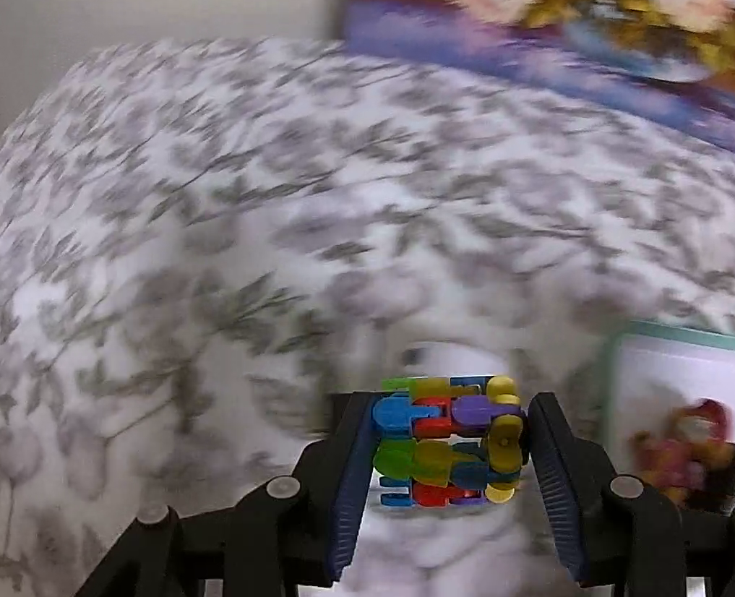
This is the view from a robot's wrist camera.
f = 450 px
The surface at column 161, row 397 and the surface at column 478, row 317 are 8 inches apart.
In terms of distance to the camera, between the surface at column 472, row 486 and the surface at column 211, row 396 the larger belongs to the surface at column 211, row 396.
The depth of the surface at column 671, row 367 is 9 inches.
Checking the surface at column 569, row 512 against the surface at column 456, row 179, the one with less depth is the surface at column 569, row 512.
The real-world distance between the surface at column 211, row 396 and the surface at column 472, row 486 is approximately 8 inches.
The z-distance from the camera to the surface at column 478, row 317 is 11 inches.
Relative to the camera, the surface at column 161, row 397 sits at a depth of 10 inches.
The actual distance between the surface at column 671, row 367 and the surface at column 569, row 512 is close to 9 inches.
